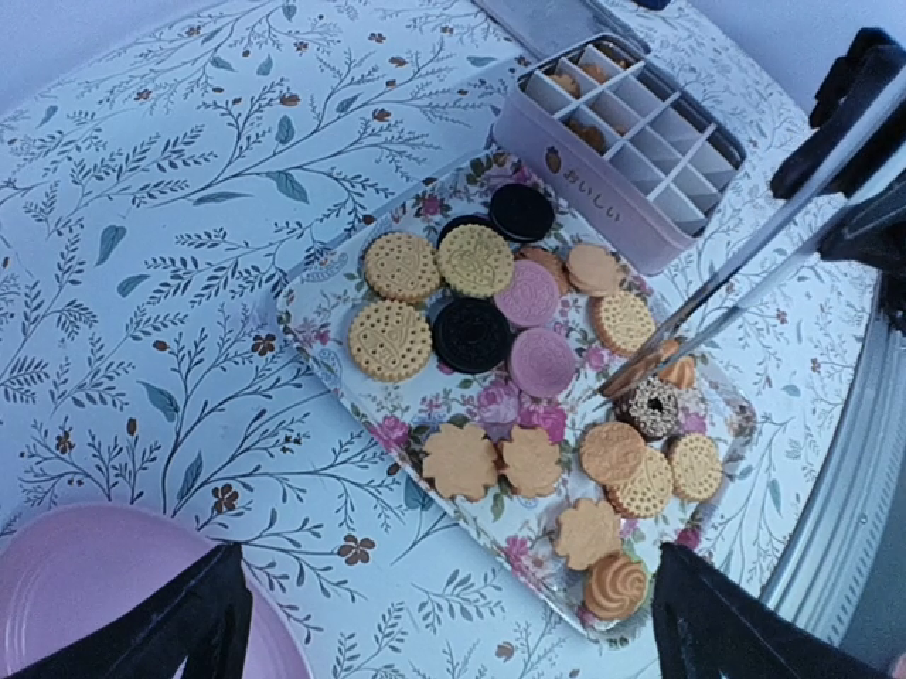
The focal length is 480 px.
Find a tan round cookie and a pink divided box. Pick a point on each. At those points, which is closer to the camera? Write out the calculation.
Tan round cookie: at (388, 333), depth: about 27.1 cm
Pink divided box: at (649, 191), depth: about 32.5 cm
Comparison: 27.1 < 32.5
Closer to the camera: tan round cookie
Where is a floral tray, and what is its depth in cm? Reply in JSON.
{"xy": [319, 304], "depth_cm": 27.8}
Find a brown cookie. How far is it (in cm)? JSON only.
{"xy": [589, 526], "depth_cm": 25.4}
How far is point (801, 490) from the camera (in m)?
0.321
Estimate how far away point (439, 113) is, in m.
0.361
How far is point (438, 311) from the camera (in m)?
0.294
